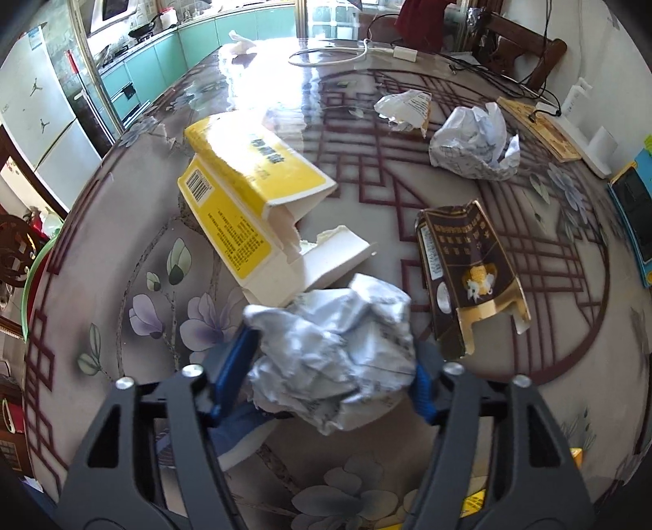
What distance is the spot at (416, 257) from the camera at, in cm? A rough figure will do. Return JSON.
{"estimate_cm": 15}
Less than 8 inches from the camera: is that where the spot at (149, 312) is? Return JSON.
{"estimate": true}
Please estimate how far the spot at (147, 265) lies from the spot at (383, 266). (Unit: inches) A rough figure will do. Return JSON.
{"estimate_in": 6}
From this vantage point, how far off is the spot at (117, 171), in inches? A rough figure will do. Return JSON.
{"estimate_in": 8}
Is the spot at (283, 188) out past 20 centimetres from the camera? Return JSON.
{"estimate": false}
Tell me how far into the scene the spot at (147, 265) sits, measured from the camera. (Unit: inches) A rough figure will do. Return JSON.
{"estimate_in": 6}
